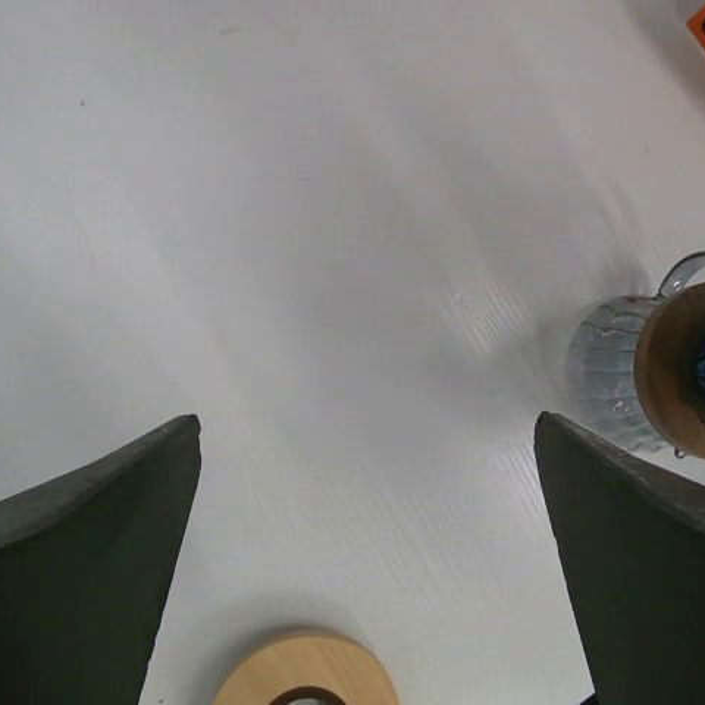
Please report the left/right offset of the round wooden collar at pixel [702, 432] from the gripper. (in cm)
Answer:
right: 17.4 centimetres
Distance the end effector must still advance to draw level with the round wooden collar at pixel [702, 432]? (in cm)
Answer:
7.7 centimetres
